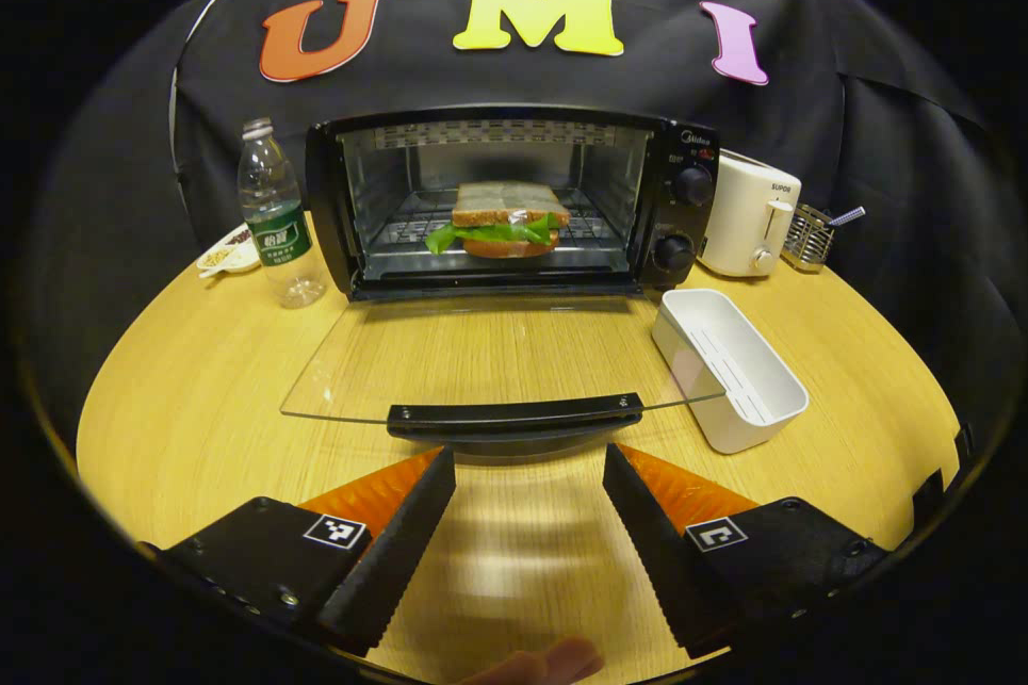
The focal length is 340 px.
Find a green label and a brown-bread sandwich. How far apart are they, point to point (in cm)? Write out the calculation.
Green label: at (278, 233), depth ≈ 23.4 cm
Brown-bread sandwich: at (510, 217), depth ≈ 27.2 cm
Difference across the image ≈ 21.1 cm
Depth difference = 27.2 − 23.4 = 3.8 cm
Total distance = √(difference across the image² + depth difference²) = √(21.1² + 3.8²) = 21.4 cm
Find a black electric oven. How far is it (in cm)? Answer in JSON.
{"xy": [623, 166], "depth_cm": 29.0}
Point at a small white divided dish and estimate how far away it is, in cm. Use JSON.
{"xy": [714, 347], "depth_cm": 26.7}
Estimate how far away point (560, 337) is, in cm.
28.0
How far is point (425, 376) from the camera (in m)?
0.236
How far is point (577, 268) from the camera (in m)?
0.302
